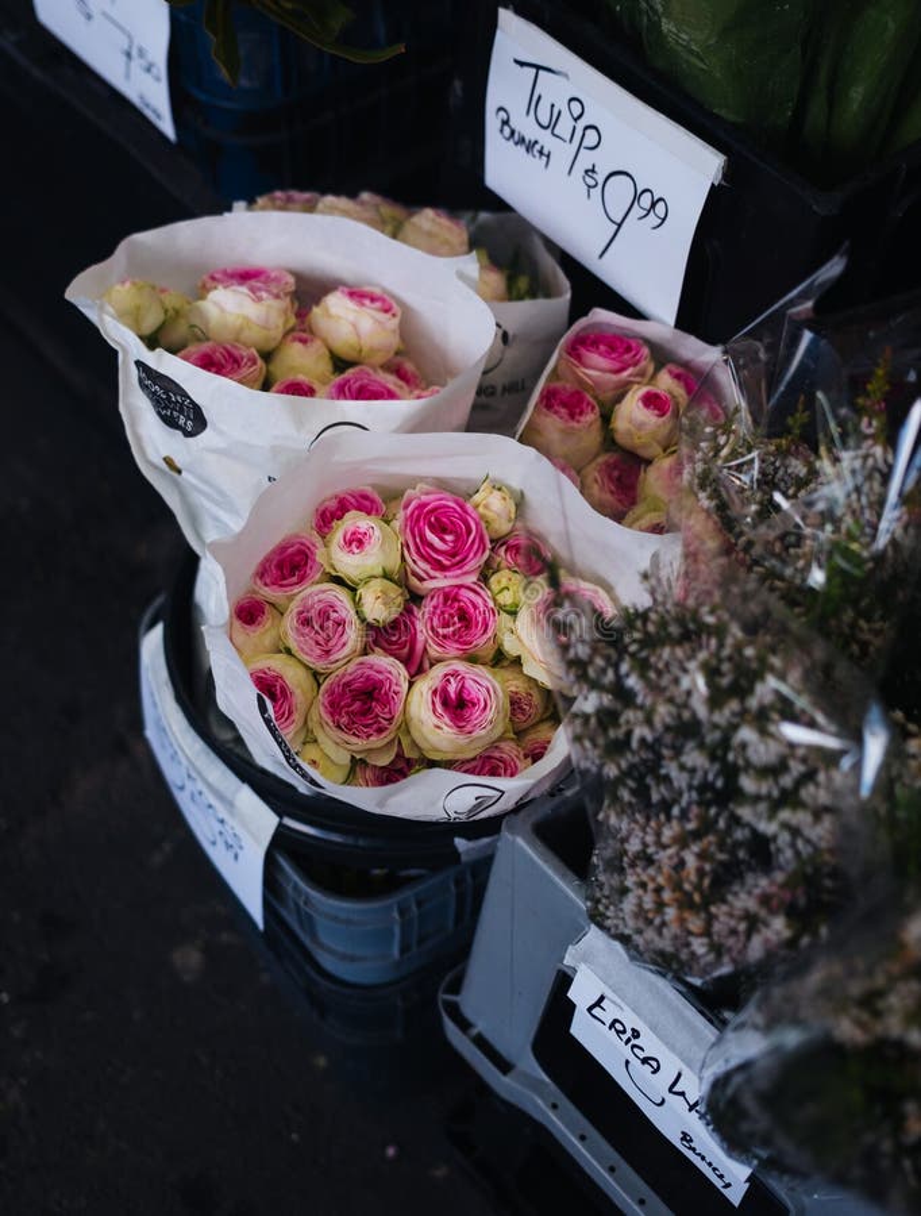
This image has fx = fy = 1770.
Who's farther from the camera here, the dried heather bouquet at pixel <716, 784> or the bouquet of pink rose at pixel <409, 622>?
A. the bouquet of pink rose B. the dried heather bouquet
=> A
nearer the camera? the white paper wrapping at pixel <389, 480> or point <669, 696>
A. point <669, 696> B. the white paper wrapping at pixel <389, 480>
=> A
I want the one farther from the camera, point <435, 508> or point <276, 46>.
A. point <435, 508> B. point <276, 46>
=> B
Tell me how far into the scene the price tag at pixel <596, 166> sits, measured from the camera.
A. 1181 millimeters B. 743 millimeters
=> A
